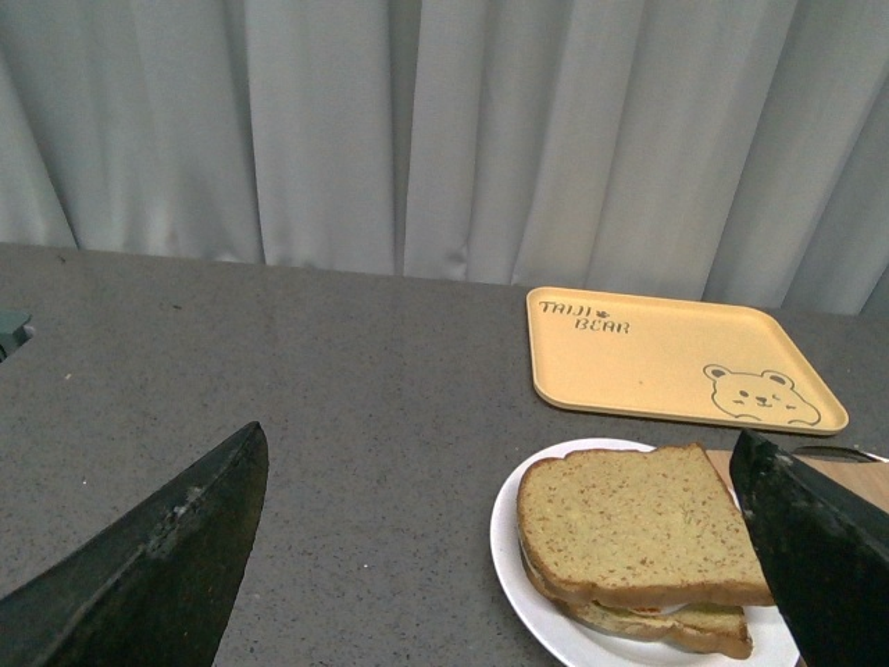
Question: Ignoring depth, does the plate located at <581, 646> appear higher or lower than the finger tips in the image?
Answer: lower

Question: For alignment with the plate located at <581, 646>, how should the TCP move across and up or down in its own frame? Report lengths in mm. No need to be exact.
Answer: right by 70 mm, then down by 248 mm

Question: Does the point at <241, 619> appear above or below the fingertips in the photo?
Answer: below

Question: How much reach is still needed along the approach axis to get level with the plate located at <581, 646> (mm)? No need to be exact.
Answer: 110 mm

